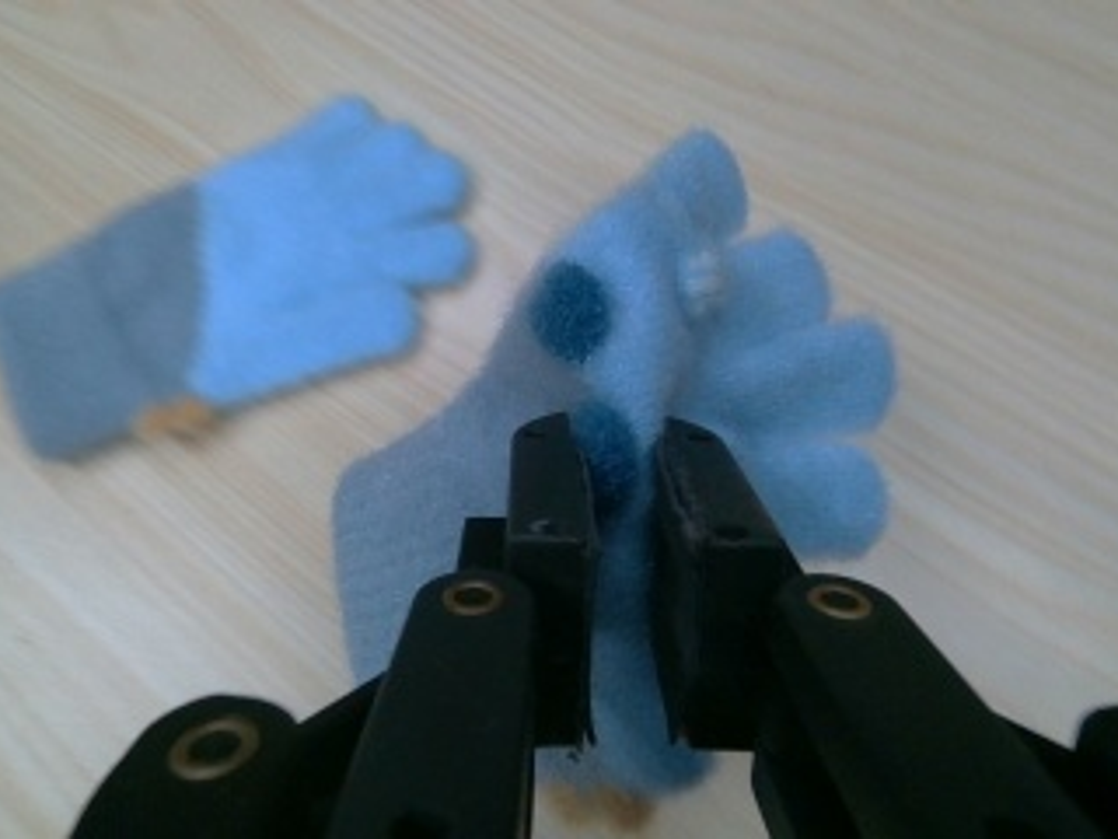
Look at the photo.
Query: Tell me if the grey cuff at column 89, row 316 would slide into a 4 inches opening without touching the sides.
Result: Yes
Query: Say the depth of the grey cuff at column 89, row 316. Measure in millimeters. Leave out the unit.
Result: 201
